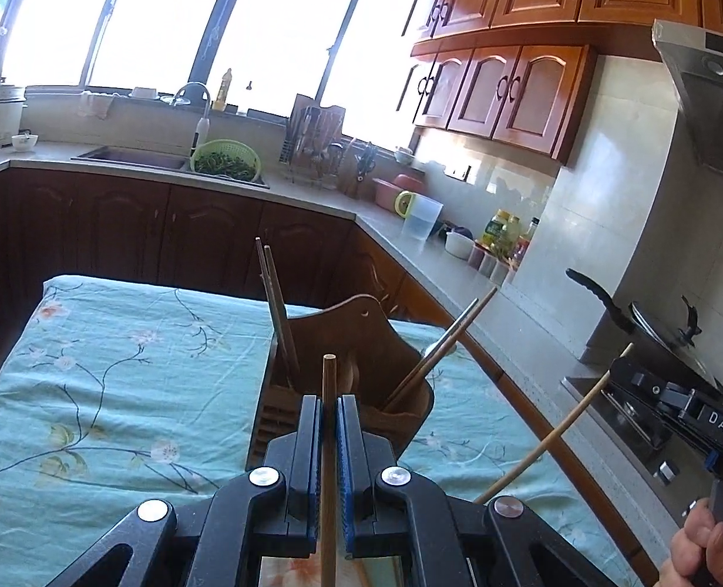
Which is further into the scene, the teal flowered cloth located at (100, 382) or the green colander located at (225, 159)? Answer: The green colander
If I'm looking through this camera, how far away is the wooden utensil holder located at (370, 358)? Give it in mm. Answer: 333 mm
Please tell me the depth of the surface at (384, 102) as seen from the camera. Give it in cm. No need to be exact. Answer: 188 cm
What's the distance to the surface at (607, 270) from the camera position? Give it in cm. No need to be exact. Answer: 81 cm
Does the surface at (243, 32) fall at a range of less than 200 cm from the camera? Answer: Yes
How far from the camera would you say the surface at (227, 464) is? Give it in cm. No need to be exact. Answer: 31 cm
